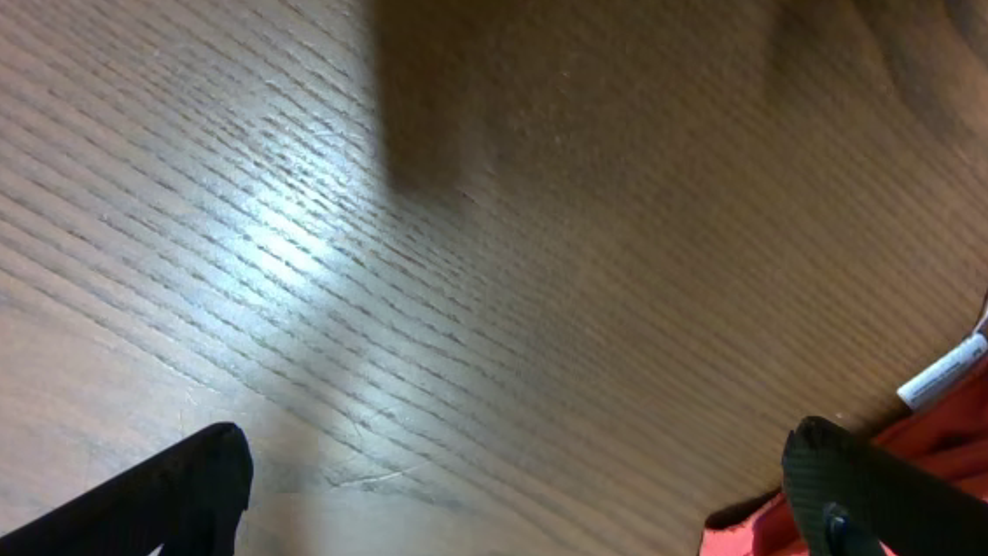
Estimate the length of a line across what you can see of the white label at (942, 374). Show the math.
Actual size ~ 3.2 cm
Opposite edges: (906, 402), (987, 342)
Apparent size = sqrt((987 - 906)**2 + (402 - 342)**2) = 101 px
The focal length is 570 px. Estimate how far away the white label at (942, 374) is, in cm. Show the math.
Distance from the camera = focal length * actual size / apparent size = 570 * 3.2 / 101 = 18.1 cm
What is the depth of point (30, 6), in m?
0.125
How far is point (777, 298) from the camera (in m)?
0.173
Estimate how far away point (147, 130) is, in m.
0.138
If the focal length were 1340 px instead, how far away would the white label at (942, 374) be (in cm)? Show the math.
Distance from the camera = focal length * actual size / apparent size = 1340 * 3.2 / 101 = 42.5 cm
